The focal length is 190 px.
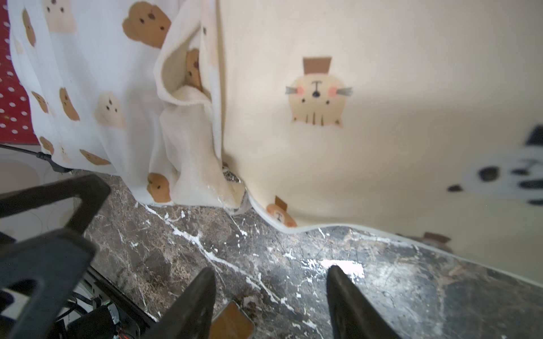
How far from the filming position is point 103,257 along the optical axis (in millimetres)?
413

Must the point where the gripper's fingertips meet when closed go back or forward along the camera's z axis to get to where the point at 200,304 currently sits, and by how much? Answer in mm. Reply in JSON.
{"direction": "back", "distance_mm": 19}

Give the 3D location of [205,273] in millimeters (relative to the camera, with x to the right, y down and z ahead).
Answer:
(-30, 45, 87)

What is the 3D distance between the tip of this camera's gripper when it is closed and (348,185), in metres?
0.06

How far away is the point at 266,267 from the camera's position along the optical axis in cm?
20.2

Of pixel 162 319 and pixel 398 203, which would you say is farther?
pixel 398 203

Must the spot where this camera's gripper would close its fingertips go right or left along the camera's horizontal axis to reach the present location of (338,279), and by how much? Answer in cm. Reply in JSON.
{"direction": "right", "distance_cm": 2.9}

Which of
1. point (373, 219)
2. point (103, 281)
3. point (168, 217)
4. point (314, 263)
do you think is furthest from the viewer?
point (103, 281)

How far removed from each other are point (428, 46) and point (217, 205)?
0.460ft

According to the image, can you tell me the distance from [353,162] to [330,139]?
15mm

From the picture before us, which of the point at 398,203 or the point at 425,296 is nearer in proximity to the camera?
the point at 398,203

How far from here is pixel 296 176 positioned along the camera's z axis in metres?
0.12

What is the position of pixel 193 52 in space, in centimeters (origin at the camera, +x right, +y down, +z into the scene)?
(-4.9, -6.9, 12.2)

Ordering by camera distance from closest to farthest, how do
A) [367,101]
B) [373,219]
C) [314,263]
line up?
[367,101] < [373,219] < [314,263]

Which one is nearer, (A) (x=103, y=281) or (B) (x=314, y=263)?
(B) (x=314, y=263)

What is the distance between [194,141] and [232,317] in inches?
7.40

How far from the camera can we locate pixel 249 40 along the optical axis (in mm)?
99

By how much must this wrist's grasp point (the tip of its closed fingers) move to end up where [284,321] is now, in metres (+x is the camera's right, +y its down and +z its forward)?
(0.014, 0.097, 0.101)

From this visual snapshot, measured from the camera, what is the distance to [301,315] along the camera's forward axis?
0.609 feet

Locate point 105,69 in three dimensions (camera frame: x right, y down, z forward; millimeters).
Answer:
(-148, -83, 170)

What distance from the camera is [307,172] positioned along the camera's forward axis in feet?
0.37

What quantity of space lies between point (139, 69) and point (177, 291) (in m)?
0.28

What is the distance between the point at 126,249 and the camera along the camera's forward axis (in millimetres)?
357

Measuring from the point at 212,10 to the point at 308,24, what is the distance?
0.169 feet

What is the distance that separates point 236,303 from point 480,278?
0.721ft

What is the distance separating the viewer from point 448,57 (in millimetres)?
62

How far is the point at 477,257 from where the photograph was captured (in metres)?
0.10
